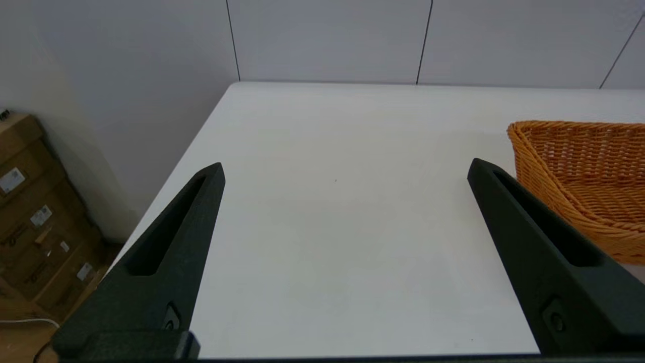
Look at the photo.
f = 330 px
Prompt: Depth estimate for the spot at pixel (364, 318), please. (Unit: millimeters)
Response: 304

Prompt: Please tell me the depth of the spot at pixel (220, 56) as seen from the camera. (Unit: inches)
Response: 25.2

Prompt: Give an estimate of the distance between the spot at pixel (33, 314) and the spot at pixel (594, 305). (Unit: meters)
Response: 1.226

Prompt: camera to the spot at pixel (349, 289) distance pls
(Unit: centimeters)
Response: 32.7

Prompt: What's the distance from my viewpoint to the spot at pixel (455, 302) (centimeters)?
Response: 31.9

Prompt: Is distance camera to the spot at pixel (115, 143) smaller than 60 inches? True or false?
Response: true

